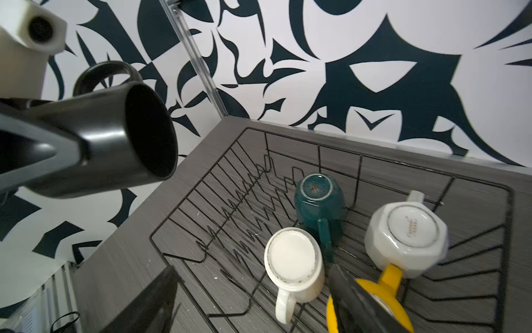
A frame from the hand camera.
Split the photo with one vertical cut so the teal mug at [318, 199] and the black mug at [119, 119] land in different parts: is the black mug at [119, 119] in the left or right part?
left
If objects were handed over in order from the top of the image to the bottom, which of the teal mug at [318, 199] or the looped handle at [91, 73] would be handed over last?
the teal mug
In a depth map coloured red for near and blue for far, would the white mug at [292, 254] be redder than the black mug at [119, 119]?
no
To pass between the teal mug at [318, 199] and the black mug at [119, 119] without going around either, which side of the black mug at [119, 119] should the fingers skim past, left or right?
right
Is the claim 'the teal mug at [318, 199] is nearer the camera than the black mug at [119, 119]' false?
yes
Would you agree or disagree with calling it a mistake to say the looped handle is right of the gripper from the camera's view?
agree
